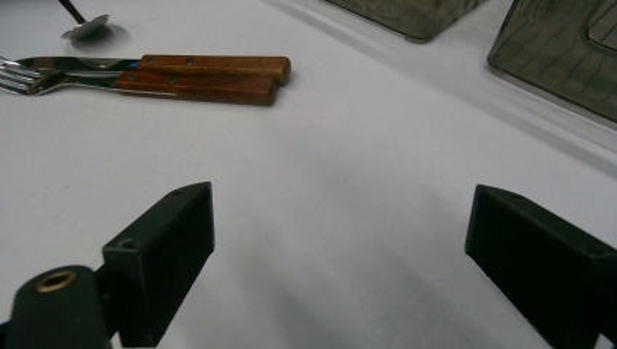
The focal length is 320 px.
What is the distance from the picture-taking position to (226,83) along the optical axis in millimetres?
180

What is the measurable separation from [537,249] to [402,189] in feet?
0.246

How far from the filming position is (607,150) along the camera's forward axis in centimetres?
14.7

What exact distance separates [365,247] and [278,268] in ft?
0.117

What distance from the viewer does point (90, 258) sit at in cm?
13.1

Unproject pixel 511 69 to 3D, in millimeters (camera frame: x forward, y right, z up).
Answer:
(174, 113, 58)

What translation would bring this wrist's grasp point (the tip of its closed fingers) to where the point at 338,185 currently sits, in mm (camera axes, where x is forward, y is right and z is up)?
(33, 5, 1)

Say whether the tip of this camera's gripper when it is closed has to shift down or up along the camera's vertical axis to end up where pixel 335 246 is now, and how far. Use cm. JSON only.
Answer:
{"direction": "down", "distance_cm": 2.3}

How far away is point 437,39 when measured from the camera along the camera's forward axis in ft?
0.675

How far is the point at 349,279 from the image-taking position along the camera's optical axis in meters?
0.120

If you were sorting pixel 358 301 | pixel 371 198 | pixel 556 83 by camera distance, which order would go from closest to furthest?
pixel 358 301, pixel 371 198, pixel 556 83

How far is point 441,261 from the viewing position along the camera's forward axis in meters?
0.122

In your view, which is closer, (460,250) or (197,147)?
(460,250)

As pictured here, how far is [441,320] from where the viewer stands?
110 mm

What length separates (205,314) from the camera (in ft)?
0.381

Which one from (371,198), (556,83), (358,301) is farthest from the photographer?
(556,83)

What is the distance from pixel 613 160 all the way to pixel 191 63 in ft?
0.732

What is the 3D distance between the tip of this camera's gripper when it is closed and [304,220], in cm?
2.9

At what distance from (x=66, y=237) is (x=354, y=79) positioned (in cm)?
16.7

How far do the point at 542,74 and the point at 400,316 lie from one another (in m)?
0.146

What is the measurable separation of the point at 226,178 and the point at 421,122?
4.05 inches

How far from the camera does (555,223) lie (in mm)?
68

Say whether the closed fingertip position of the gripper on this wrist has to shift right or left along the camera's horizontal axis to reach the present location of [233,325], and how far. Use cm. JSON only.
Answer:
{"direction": "left", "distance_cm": 3.6}

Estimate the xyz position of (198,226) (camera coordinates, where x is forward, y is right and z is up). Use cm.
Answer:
(8.0, -2.8, -1.3)

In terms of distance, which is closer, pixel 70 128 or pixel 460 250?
pixel 460 250

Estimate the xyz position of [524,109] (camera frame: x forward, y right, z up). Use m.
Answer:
(0.165, 0.114, 0.034)
